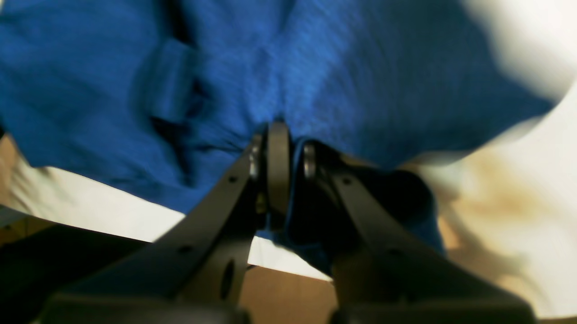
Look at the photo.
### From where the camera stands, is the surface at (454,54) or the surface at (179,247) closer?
The surface at (179,247).

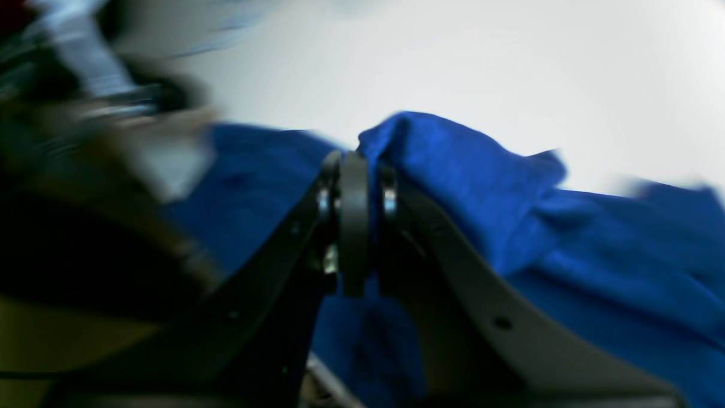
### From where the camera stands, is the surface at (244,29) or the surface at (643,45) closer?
The surface at (643,45).

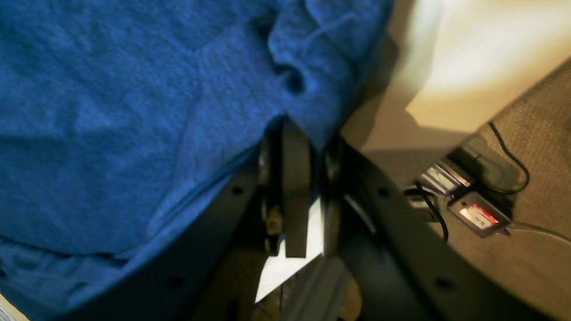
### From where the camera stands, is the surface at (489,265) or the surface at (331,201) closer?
The surface at (331,201).

